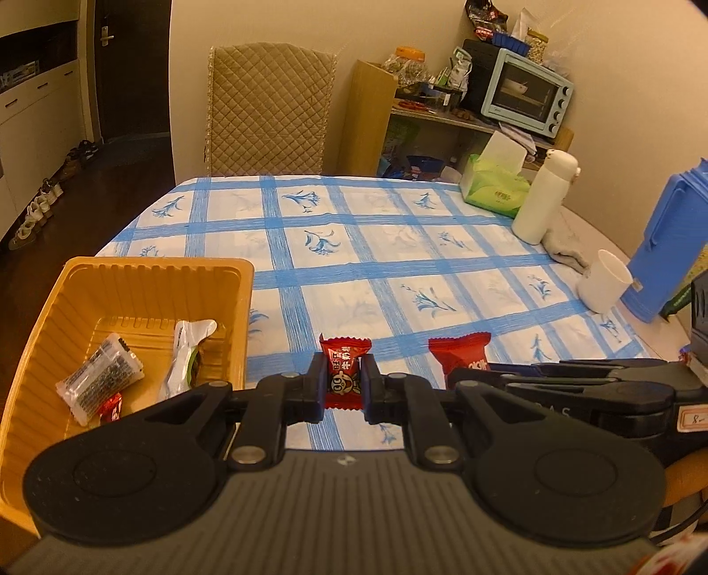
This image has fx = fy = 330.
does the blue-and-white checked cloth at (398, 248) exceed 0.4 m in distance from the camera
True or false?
true

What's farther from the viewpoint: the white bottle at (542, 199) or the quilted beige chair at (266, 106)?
the quilted beige chair

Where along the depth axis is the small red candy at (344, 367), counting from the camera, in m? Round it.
around 0.15 m

